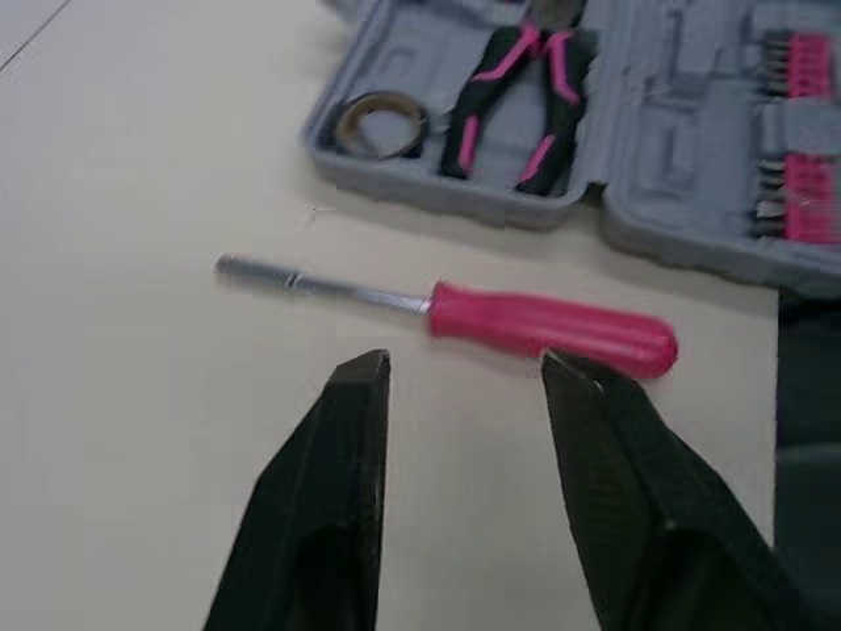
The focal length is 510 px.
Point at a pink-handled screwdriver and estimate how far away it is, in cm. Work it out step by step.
Location: (521, 325)
Endpoints: (218, 262), (677, 354)
Size in pixels = sqrt((677 - 218)**2 + (354 - 262)**2) = 468 px
Real size ~ 17.4 cm
Depth = focal length * real size / size in pixels = 510 * 17.4 / 468 = 19.0 cm
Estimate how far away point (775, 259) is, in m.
0.180
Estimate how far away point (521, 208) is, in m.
0.198
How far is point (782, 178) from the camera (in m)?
0.203
